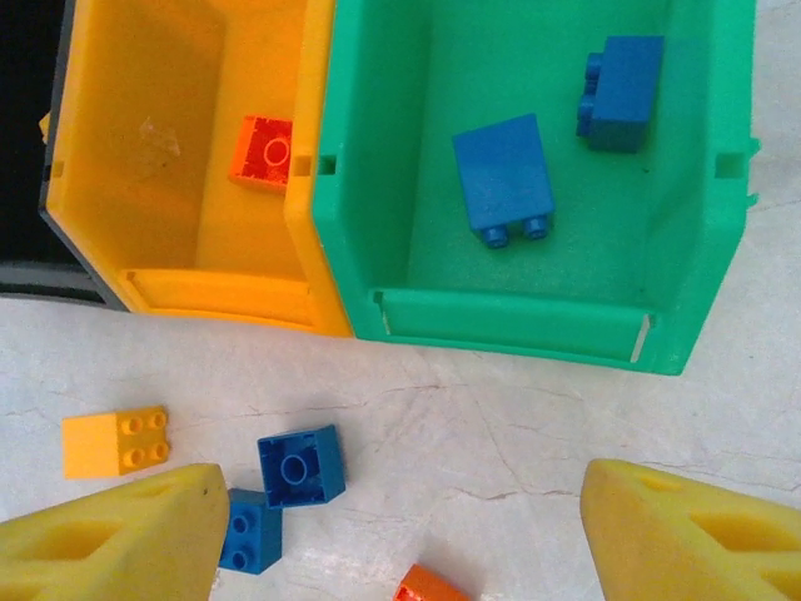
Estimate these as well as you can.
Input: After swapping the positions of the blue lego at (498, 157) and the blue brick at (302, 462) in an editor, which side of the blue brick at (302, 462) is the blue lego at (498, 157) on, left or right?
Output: Left
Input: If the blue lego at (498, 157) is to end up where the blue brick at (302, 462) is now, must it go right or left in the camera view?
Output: Left
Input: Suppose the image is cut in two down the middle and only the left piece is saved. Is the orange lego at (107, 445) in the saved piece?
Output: Yes
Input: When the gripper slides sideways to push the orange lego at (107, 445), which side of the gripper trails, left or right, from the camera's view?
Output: Right
